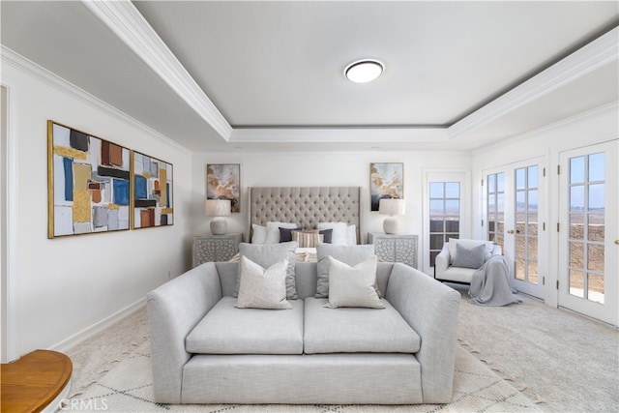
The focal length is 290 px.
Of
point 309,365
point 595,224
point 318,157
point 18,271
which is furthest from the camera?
point 318,157

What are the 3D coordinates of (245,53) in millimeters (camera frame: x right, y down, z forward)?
(-525, -1246, 2330)

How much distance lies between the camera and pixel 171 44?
221 centimetres

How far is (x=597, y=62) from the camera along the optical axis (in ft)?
7.11

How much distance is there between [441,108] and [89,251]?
423 centimetres

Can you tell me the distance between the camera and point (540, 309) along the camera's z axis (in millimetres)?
3400

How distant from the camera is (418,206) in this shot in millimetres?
5188

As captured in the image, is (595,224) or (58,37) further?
(595,224)

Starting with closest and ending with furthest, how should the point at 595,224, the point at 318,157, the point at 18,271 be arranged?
the point at 18,271 < the point at 595,224 < the point at 318,157

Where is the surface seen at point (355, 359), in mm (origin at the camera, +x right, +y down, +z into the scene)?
(281, 935, 1748)

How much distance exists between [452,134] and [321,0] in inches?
130

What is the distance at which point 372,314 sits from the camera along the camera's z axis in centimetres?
204

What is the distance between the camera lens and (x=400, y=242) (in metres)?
4.76

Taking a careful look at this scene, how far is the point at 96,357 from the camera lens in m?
2.33

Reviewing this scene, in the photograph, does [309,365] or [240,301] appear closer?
[309,365]

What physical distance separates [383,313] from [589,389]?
1418 mm

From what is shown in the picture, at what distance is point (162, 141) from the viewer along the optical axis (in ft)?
13.5

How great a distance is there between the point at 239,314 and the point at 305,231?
8.37 ft

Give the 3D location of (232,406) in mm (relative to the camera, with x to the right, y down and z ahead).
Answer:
(-469, 1222, 1744)

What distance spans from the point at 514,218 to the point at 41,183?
5.48 meters

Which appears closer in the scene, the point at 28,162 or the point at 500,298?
the point at 28,162

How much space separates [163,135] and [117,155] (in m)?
1.06

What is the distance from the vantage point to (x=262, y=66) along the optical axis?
254 centimetres
